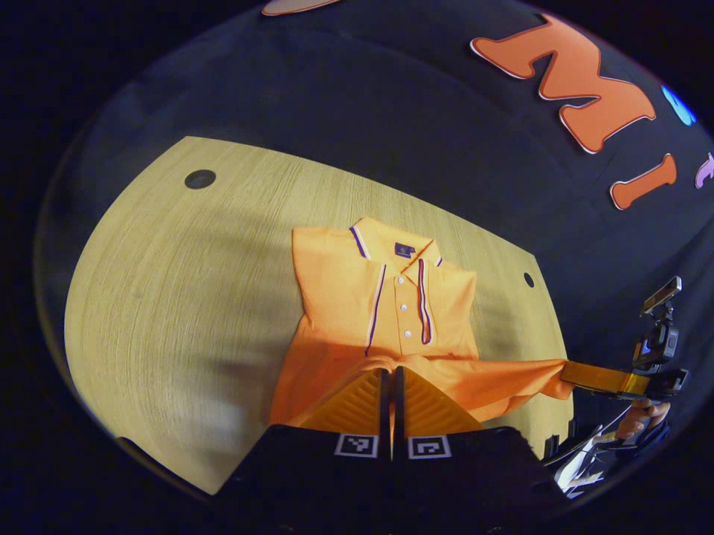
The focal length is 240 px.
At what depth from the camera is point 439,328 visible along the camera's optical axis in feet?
1.211

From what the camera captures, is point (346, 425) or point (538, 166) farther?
point (538, 166)

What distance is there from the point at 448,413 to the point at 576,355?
1178 mm

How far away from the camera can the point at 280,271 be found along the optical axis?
333mm

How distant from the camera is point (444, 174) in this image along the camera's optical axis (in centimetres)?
49.3

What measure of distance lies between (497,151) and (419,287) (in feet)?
1.261

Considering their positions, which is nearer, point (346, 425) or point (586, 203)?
point (346, 425)

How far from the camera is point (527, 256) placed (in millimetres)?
692

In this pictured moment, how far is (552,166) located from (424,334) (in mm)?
537

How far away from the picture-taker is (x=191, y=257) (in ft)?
0.941

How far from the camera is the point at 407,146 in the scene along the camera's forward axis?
0.427 m

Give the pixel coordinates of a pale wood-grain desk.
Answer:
[163,298]

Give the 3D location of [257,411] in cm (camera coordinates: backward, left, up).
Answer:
(-21.2, 12.5, -18.6)

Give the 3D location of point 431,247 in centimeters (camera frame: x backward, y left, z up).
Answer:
(-47.1, -15.2, 4.9)

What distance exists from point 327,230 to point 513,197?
1.605ft

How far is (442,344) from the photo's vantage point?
0.353 meters

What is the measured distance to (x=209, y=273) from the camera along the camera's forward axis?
287 millimetres

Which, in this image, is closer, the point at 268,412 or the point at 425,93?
the point at 268,412
